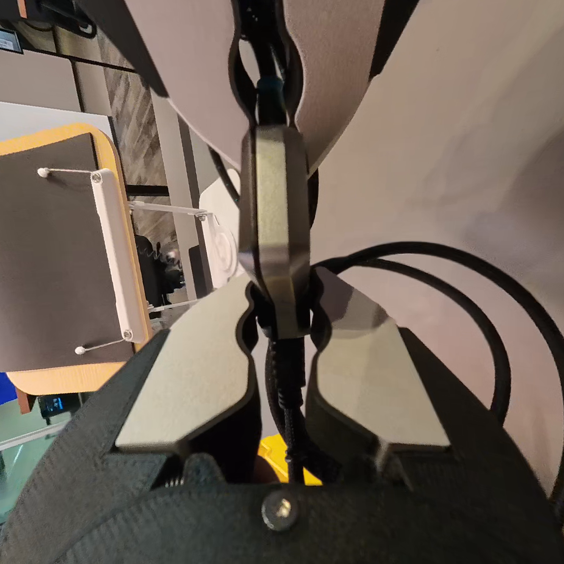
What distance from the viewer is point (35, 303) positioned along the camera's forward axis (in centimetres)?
41.7

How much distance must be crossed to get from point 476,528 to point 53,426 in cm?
440.2

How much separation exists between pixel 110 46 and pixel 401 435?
16.960ft

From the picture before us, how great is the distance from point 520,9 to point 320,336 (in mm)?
215

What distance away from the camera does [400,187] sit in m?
0.24

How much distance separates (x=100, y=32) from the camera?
13.609ft

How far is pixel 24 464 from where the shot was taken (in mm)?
4431

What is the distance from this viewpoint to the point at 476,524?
0.159 feet

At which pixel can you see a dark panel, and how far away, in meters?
(38,269), 0.410 meters

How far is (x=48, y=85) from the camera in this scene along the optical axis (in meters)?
4.36

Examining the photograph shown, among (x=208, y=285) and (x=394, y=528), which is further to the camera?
(x=208, y=285)

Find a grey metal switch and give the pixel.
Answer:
(274,210)

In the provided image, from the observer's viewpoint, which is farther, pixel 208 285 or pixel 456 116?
pixel 208 285

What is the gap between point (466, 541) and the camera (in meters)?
0.04

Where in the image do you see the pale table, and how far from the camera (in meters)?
(471, 111), 0.198 meters

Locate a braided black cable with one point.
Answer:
(286, 387)

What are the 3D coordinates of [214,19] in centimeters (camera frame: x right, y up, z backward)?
(-1.7, 6.6, -8.2)

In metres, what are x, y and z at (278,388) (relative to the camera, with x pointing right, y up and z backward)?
(-0.001, -0.041, -0.112)

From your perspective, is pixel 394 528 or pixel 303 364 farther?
pixel 303 364

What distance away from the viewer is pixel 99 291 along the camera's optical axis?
1.292 feet

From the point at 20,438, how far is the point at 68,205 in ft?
13.31
